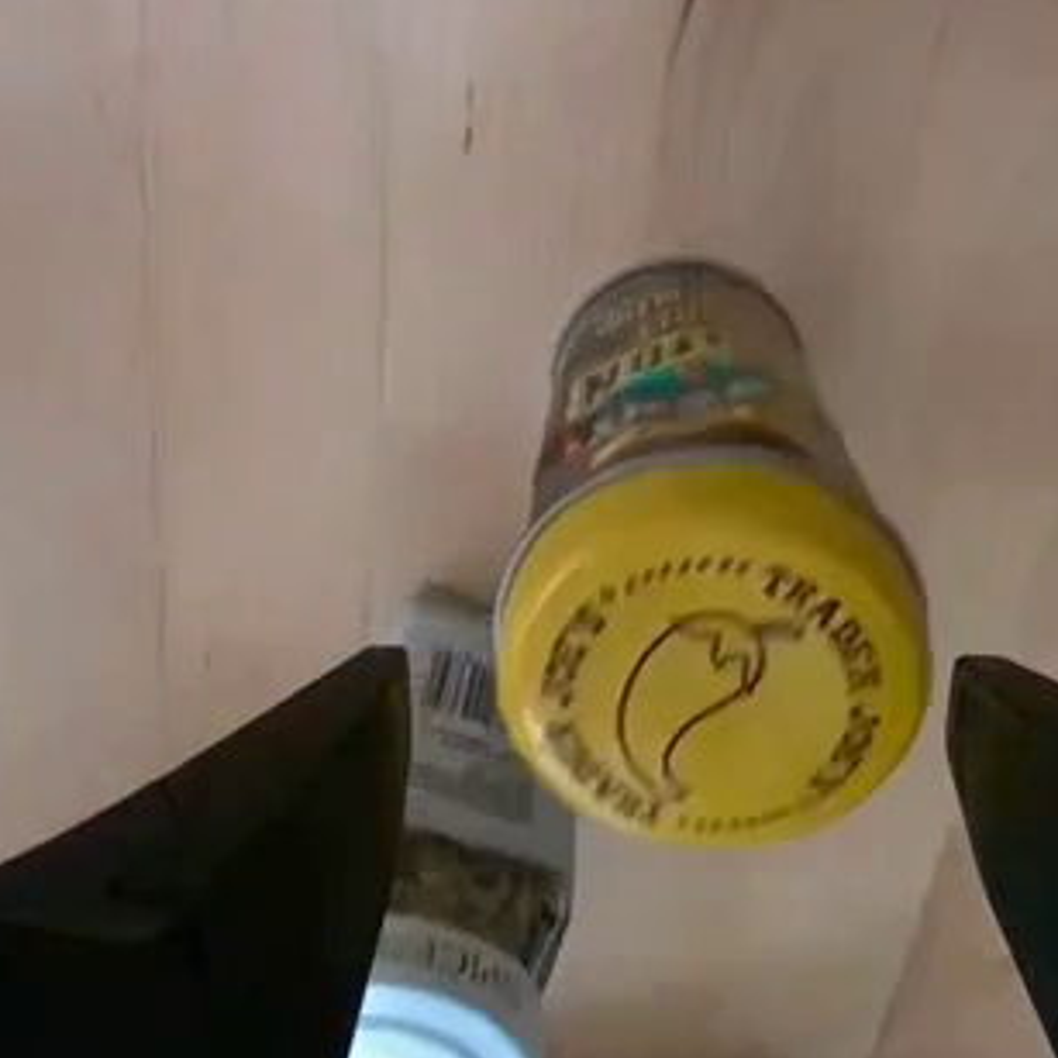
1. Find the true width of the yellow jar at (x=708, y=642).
43 millimetres
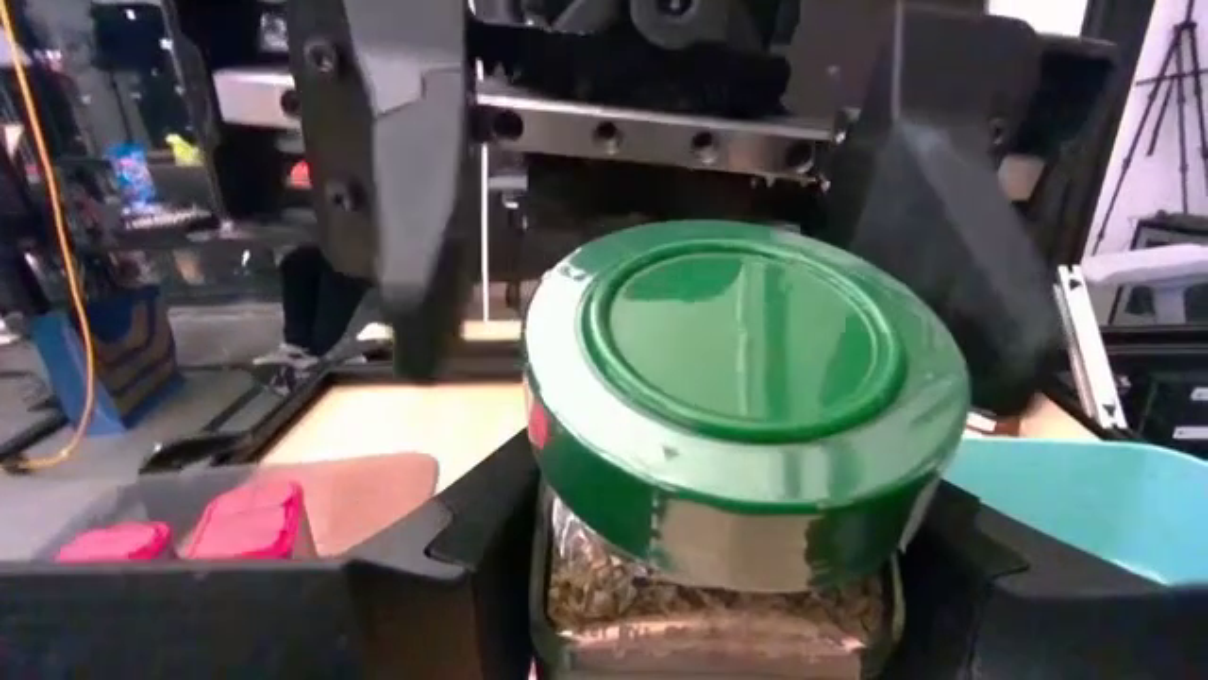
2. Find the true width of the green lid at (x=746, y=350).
44 millimetres
